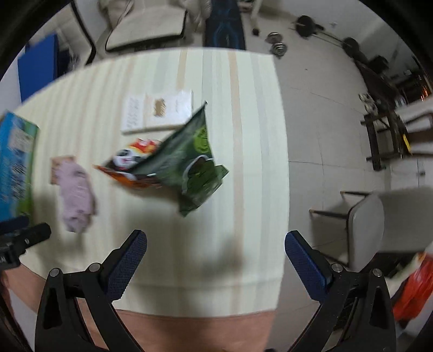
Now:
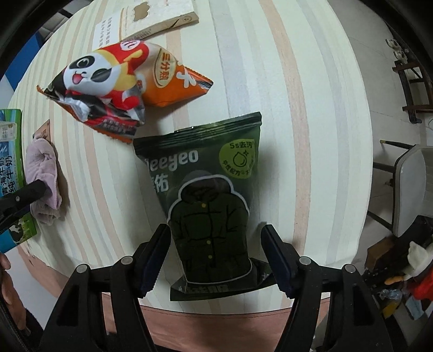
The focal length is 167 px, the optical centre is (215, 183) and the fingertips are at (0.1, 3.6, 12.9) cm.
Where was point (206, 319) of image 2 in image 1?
[174, 322]
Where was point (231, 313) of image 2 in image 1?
[196, 316]
